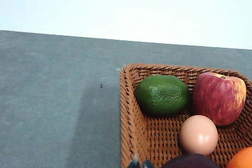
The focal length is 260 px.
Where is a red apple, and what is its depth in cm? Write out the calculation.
Position in the image: (220, 98)
Edges: (193, 94), (244, 104)
Size in the image = sqrt((244 - 193)^2 + (104 - 94)^2) = 52 px
Actual size: about 6.8 cm
Depth = focal length * actual size / size in the image = 260 * 6.8 / 52 = 34.0 cm
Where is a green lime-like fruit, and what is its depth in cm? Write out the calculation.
Position in the image: (162, 94)
Edges: (162, 75), (162, 115)
Size in the image = 115 - 75 = 40 px
Actual size: about 5.6 cm
Depth = focal length * actual size / size in the image = 260 * 5.6 / 40 = 36.4 cm
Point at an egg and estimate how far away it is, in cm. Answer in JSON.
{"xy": [199, 134], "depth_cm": 29.1}
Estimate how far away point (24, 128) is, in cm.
34.1
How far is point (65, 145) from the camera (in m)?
0.321
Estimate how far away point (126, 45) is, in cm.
68.1
